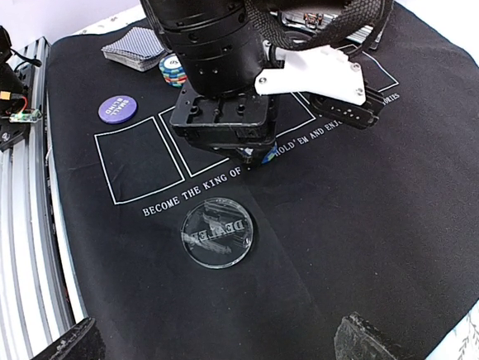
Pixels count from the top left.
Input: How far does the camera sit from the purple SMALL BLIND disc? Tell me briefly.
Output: The purple SMALL BLIND disc has a depth from the camera of 0.31 m.
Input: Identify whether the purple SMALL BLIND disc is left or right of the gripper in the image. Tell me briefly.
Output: To line up with the purple SMALL BLIND disc, the gripper must shift left.
